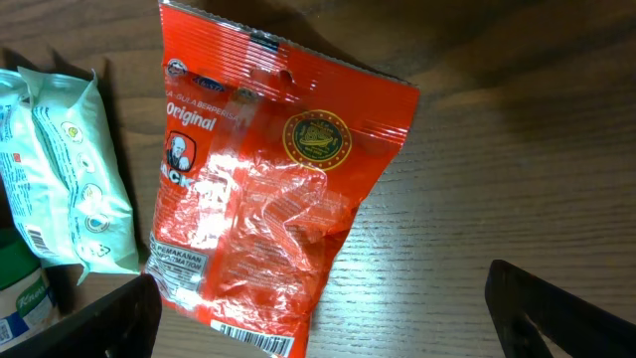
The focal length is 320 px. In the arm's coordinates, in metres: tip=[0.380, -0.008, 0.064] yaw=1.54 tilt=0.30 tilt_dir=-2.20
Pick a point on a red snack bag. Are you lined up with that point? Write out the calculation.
Red snack bag: pixel (290, 122)
Going straight down, the gripper lands at: (345, 222)
Error right in the picture ≈ -0.024 m
Error up in the picture ≈ 0.045 m
Picture right, in the arm's axes = (cos(yaw), sin(yaw)) = (cos(1.54), sin(1.54)) = (0.031, 1.000)
Picture up, in the arm's axes = (-sin(yaw), cos(yaw)) = (-1.000, 0.031)
Move = error right × picture right + error up × picture up = -0.024 × (0.031, 1.000) + 0.045 × (-1.000, 0.031) = (-0.046, -0.023) m
Target = tip + move = (0.380, -0.008) + (-0.046, -0.023) = (0.334, -0.031) m
Distance to move = √((-0.046)² + (-0.023)²) = 0.051 m
Lined up (within 0.02 m)? 0.051 ≥ 0.02, so no
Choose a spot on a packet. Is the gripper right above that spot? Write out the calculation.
Packet: pixel (72, 210)
Going straight down, the gripper lands at: (345, 222)
Error right in the picture ≈ -0.163 m
Error up in the picture ≈ -0.011 m, ignoring height (the point only appears above the landing spot because of the viewpoint)
Picture right, in the arm's axes = (cos(yaw), sin(yaw)) = (cos(1.54), sin(1.54)) = (0.031, 1.000)
Picture up, in the arm's axes = (-sin(yaw), cos(yaw)) = (-1.000, 0.031)
Move = error right × picture right + error up × picture up = -0.163 × (0.031, 1.000) + (-0.011) × (-1.000, 0.031) = (0.006, -0.163) m
Target = tip + move = (0.380, -0.008) + (0.006, -0.163) = (0.386, -0.171) m
Distance to move = √(0.006² + (-0.163)²) = 0.163 m
Lined up (within 0.02 m)? 0.163 ≥ 0.02, so no
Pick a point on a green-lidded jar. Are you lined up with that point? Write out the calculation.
Green-lidded jar: pixel (30, 314)
Going straight down, the gripper lands at: (345, 222)
Error right in the picture ≈ -0.208 m
Error up in the picture ≈ -0.087 m
Picture right, in the arm's axes = (cos(yaw), sin(yaw)) = (cos(1.54), sin(1.54)) = (0.031, 1.000)
Picture up, in the arm's axes = (-sin(yaw), cos(yaw)) = (-1.000, 0.031)
Move = error right × picture right + error up × picture up = -0.208 × (0.031, 1.000) + (-0.087) × (-1.000, 0.031) = (0.081, -0.211) m
Target = tip + move = (0.380, -0.008) + (0.081, -0.211) = (0.461, -0.219) m
Distance to move = √(0.081² + (-0.211)²) = 0.226 m
Lined up (within 0.02 m)? 0.226 ≥ 0.02, so no
